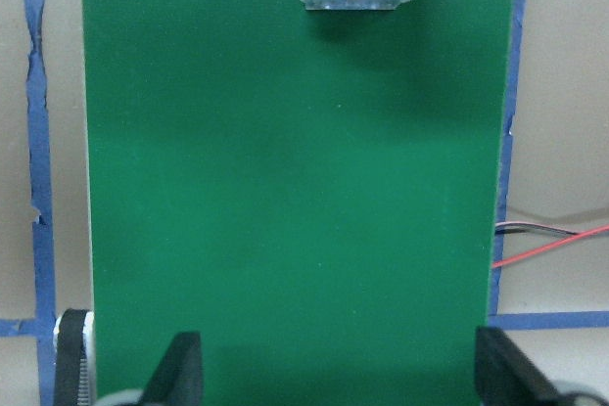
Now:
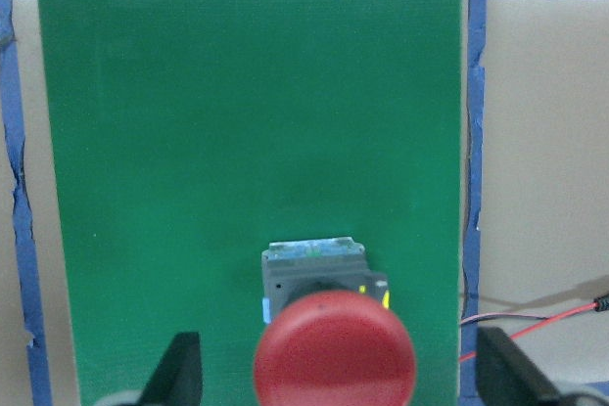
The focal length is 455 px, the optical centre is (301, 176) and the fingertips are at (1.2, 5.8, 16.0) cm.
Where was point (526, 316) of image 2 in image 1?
[555, 229]
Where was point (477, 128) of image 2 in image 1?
[517, 26]
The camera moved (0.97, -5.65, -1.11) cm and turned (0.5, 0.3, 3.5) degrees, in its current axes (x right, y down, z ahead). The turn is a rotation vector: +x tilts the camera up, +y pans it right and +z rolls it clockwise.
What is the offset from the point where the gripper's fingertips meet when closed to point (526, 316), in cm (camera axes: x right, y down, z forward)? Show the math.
Same point in image 1: (555, 229)
Lens distortion: small
With the camera's turn undone = (555, 229) rotated by (-0.5, -0.3, -3.5) degrees = (555, 217)
Disparity in y = 217 − 316 = -99 px
Pixels from centre = 217 − 176 = 41 px
Depth = (focal length × move down − pixels from centre × move ahead) ÷ disparity = (455 × (-5.65) − 41 × (-1.11)) ÷ (-99) = (-2570.75 − (-45.51)) ÷ (-99) = -2525.24 ÷ (-99) = 25.5 cm
Right of the camera = (x − centre x) × depth ÷ focal length = (526 − 301) × 25.5 ÷ 455 = 12.6 cm
Down from the camera = (y − centre y) × depth ÷ focal length = (316 − 176) × 25.5 ÷ 455 = 7.8 cm
From the fingertips = (right, down, depth) − fingertips = (12.6, 7.8, 25.5) − (1.2, 5.8, 16.0) = (11.4, 2.0, 9.5) cm
If I closed now, would that point be between the fingertips? no
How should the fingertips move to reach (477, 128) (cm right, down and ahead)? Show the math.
Same point in image 1: (517, 26)
Lens distortion: small
With the camera's turn undone = (517, 26) rotated by (-0.5, -0.3, -3.5) degrees = (504, 18)
Disparity in y = 18 − 128 = -110 px
Pixels from centre = 18 − 176 = -158 px
Depth = (focal length × move down − pixels from centre × move ahead) ÷ disparity = (455 × (-5.65) − (-158) × (-1.11)) ÷ (-110) = (-2570.75 − 175.38) ÷ (-110) = -2746.13 ÷ (-110) = 25.0 cm
Right of the camera = (x − centre x) × depth ÷ focal length = (477 − 301) × 25.0 ÷ 455 = 9.7 cm
Down from the camera = (y − centre y) × depth ÷ focal length = (128 − 176) × 25.0 ÷ 455 = -2.6 cm
From the fingertips = (right, down, depth) − fingertips = (9.7, -2.6, 25.0) − (1.2, 5.8, 16.0) = (8.5, -8.4, 9.0) cm
If I closed now, would that point be between the fingertips? no
